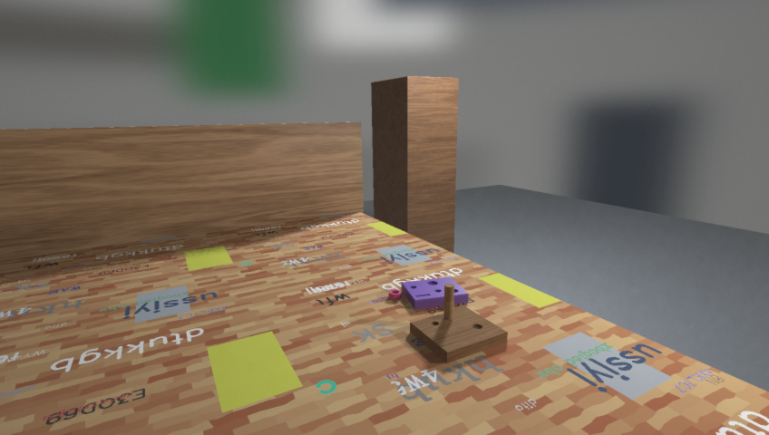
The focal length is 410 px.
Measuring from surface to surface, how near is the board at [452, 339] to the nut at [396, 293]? 79 millimeters
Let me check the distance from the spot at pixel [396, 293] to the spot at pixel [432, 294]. 52 millimeters
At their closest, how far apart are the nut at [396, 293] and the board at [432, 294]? 5 millimeters
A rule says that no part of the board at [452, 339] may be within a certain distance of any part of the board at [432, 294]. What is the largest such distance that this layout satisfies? 33 millimeters
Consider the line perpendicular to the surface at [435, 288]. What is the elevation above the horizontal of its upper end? 86 deg
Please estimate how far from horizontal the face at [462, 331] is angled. 0 deg
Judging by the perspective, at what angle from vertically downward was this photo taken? 76 deg
